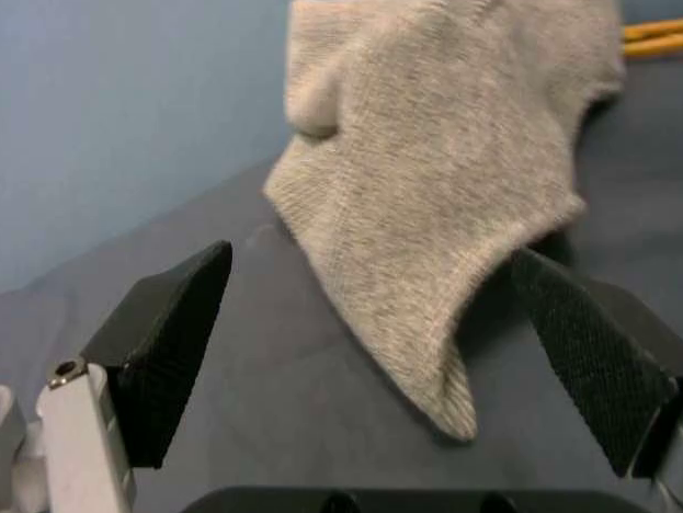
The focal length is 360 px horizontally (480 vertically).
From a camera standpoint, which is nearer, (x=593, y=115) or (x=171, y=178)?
(x=593, y=115)

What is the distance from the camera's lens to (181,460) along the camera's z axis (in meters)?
0.207

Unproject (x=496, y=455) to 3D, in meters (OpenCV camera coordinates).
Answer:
(0.077, 0.074, 0.175)

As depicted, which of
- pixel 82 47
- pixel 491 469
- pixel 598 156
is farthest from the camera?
pixel 82 47

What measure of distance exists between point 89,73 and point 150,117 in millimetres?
88

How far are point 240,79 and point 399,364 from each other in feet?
1.727

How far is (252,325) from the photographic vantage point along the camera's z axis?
0.272m

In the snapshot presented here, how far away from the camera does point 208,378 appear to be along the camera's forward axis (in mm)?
243

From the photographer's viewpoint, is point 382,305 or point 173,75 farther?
point 173,75

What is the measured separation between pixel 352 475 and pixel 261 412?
0.066 meters

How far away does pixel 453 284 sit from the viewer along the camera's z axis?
19.3 centimetres

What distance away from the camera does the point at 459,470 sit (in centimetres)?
17.4

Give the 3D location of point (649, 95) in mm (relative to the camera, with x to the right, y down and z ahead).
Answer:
(302, -118, 344)

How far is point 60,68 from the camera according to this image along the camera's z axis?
50.2 centimetres

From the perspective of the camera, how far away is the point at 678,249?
0.708 ft

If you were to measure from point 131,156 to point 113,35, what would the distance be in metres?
0.132

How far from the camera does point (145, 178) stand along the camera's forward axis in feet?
1.908

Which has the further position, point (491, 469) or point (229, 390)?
point (229, 390)

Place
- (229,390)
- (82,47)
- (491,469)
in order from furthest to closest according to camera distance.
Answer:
(82,47), (229,390), (491,469)

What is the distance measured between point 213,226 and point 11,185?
1.140 ft

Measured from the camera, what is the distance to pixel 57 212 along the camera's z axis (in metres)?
0.547

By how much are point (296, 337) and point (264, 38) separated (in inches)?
18.70

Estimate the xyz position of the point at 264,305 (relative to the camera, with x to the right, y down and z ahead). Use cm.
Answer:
(-6.2, 2.9, 28.5)
